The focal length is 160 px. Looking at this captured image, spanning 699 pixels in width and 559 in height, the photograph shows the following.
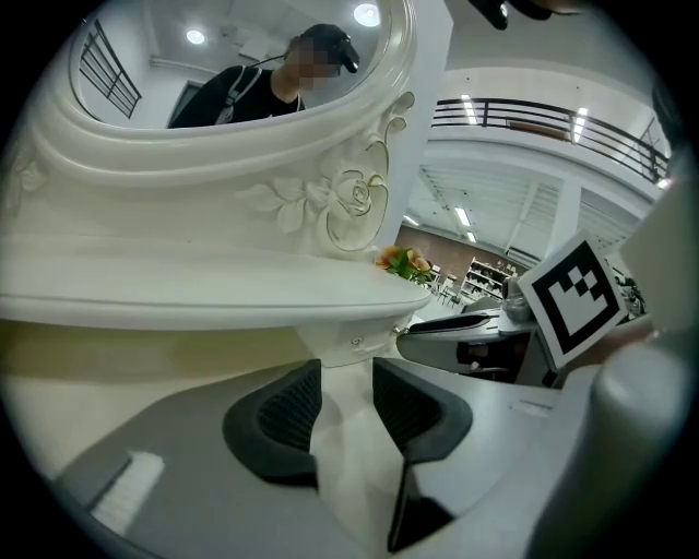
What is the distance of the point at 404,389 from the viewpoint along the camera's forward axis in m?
0.065

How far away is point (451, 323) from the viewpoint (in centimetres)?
17.0

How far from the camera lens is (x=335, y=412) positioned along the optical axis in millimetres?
118

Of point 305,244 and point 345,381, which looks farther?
point 305,244

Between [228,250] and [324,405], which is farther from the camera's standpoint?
[228,250]

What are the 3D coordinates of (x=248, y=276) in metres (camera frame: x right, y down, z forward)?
(-0.071, -0.002, 0.104)

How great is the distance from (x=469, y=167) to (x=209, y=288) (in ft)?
9.617

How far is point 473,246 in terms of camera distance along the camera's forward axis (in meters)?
4.196

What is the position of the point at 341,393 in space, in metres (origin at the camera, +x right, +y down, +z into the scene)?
(-0.008, 0.108, 0.137)

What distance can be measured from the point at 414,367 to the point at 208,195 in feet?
0.689

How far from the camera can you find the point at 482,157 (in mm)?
1483

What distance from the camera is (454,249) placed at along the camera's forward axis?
170.99 inches

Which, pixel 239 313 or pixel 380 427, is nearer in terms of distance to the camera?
pixel 239 313

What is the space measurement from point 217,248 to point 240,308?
0.113 meters

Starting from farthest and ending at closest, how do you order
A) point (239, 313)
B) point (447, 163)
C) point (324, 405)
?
1. point (447, 163)
2. point (324, 405)
3. point (239, 313)

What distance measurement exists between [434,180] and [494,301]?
2801mm

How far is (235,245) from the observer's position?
0.151 metres

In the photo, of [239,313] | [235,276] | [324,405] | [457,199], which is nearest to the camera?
[239,313]

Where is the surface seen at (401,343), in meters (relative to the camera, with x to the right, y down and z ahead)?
(0.052, 0.065, 0.157)

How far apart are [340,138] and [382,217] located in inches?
5.63

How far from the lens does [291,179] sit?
16.1cm

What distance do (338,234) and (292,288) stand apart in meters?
0.145

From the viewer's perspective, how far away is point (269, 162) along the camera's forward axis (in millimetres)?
130
